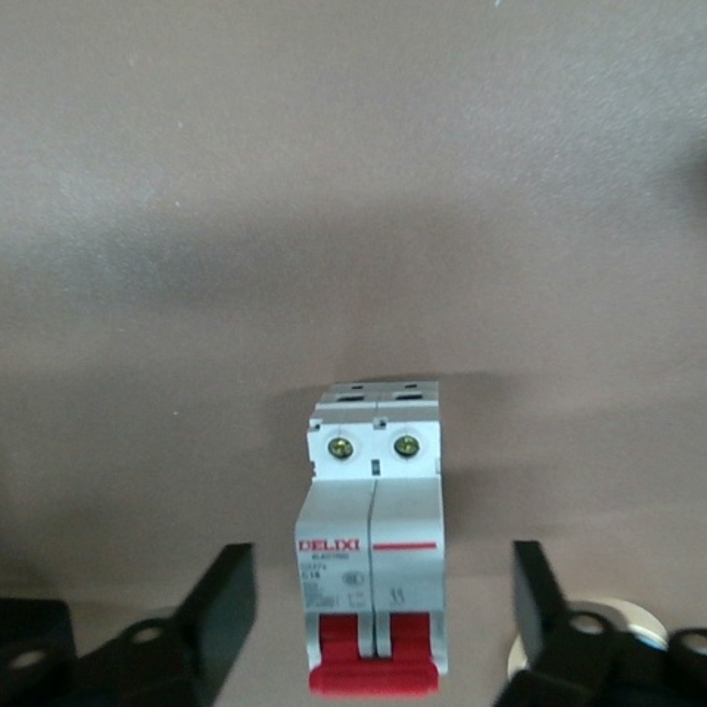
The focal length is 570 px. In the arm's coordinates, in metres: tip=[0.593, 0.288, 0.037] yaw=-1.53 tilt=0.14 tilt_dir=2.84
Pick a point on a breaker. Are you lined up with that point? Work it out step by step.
Breaker: at (373, 536)
Going straight down, the gripper lands at: (382, 563)
Offset right in the image ≈ 0.001 m
Offset up in the image ≈ 0.024 m
Image right, in the arm's axes = (cos(yaw), sin(yaw)) = (cos(-1.53), sin(-1.53)) = (0.041, -0.999)
Image up, in the arm's axes = (-sin(yaw), cos(yaw)) = (0.999, 0.041)
Move = offset right · image right + offset up · image up = 0.001 · (0.041, -0.999) + 0.024 · (0.999, 0.041) = (0.024, 0.000) m
New position = tip + move = (0.593, 0.288) + (0.024, 0.000) = (0.617, 0.288) m
Length of the move = √(0.024² + 0.000²) = 0.024 m
Lined up (within 0.02 m)? 0.024 ≥ 0.02, so no
